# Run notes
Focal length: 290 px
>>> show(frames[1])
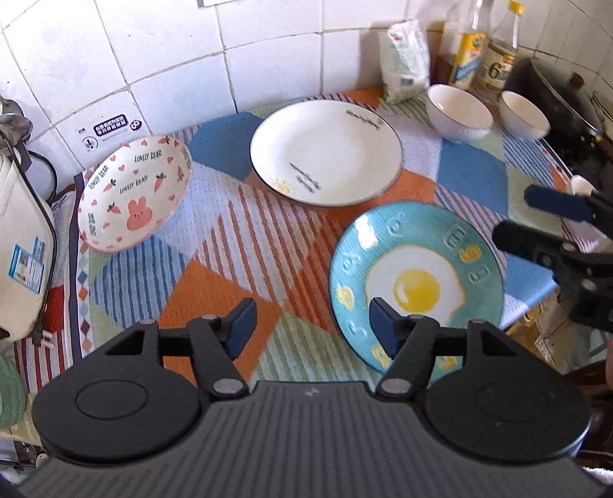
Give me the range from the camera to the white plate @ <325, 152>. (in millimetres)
384
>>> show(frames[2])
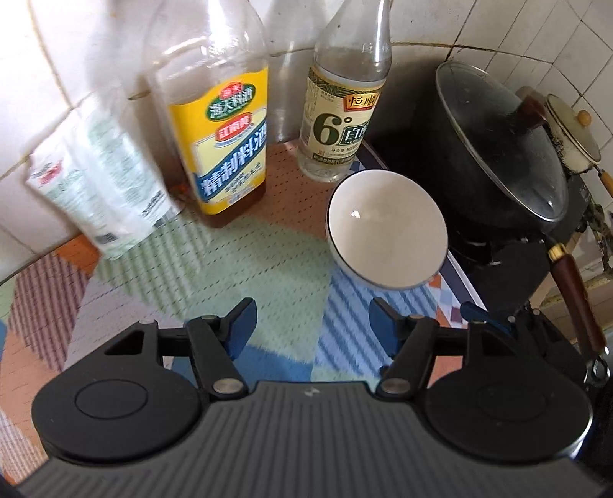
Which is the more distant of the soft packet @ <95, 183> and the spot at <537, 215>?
spot at <537, 215>
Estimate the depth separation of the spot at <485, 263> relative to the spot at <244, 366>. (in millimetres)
147
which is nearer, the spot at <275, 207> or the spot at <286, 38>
spot at <286, 38>
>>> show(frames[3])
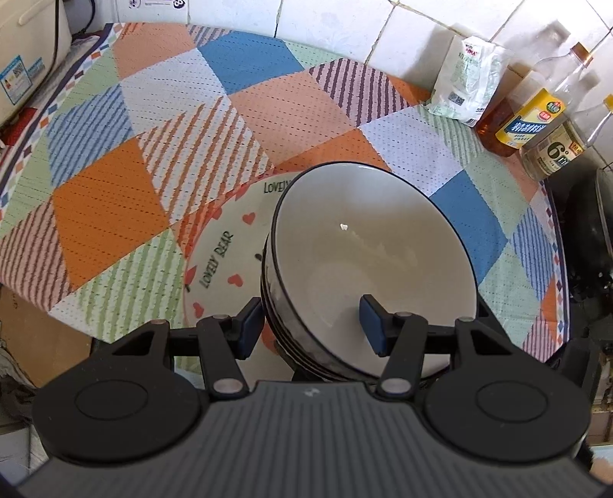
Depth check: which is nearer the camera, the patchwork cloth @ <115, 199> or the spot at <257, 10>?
patchwork cloth @ <115, 199>
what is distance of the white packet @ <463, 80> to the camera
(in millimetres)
322
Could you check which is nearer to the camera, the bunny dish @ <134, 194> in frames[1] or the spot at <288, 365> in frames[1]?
spot at <288, 365> in frames[1]
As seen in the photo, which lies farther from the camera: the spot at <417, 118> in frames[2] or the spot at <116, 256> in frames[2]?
spot at <417, 118> in frames[2]
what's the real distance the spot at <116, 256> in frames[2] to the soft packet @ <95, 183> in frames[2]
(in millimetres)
90
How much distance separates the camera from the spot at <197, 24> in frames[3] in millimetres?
337
